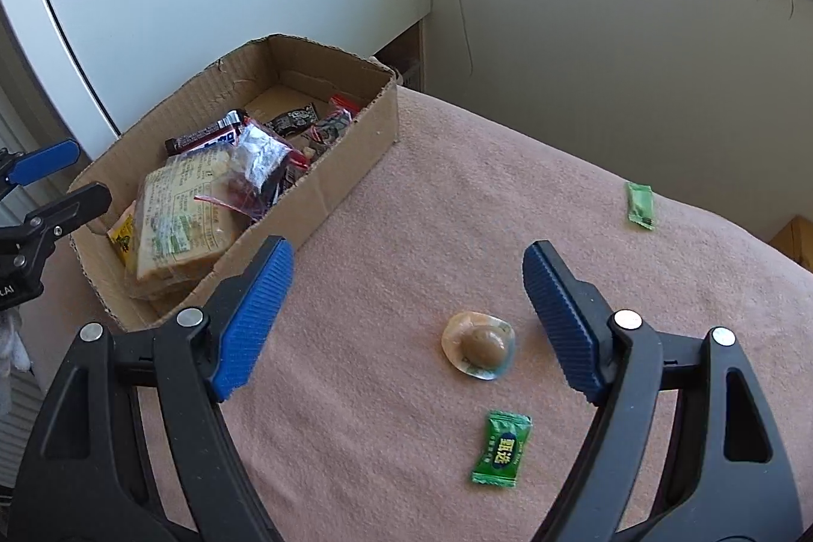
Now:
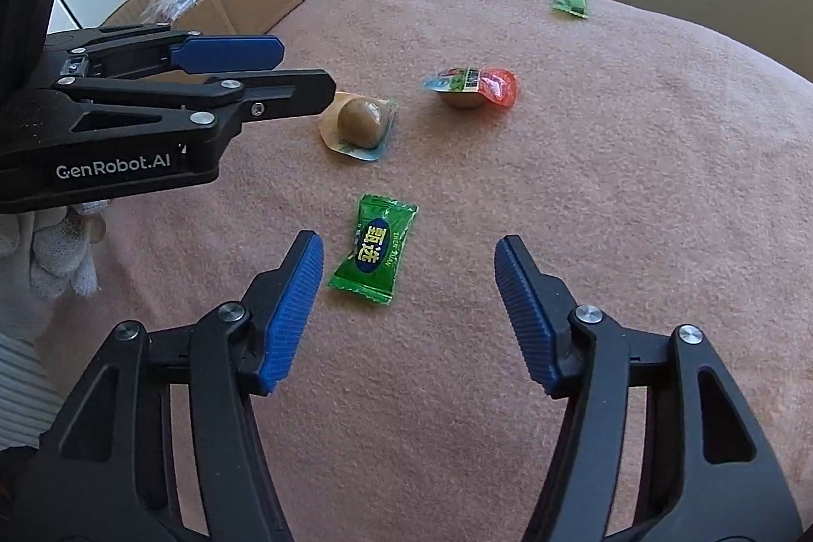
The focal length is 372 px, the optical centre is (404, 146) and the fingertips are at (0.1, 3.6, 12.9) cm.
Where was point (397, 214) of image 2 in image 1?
[521, 427]
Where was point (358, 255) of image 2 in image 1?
[494, 459]
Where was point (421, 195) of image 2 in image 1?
[532, 407]
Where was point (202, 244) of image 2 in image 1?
[338, 446]
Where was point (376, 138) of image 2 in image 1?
[499, 362]
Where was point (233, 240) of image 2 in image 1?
[370, 444]
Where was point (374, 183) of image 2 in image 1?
[495, 397]
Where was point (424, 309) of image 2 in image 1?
[535, 485]
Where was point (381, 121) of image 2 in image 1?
[505, 349]
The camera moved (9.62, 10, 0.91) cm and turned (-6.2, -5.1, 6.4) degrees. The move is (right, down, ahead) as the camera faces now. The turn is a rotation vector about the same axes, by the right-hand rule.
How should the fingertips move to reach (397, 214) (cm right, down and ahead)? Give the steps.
Match in image 1: (521, 427)
Lens distortion: too large to triangulate
Estimated depth ≈ 15.2 cm
Right of the camera = (x - centre x) * depth / focal length = (397 - 404) * 15.2 / 372 = -0.3 cm
Down from the camera = (y - centre y) * depth / focal length = (214 - 146) * 15.2 / 372 = 2.8 cm
From the fingertips = (right, down, depth) - fingertips = (-0.3, 2.8, 15.2) - (0.1, 3.6, 12.9) = (-0.4, -0.8, 2.3) cm
Is that point where the fingertips would close? no
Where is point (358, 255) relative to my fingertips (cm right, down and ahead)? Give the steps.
Match in image 1: (494, 459)
Lens distortion: too large to triangulate
Estimated depth ≈ 14.1 cm
Right of the camera ≈ -1.8 cm
Down from the camera ≈ 4.3 cm
From the fingertips = (right, down, depth) - fingertips = (-1.8, 4.3, 14.1) - (0.1, 3.6, 12.9) = (-1.9, 0.7, 1.2) cm
Is that point where the fingertips would close? maybe
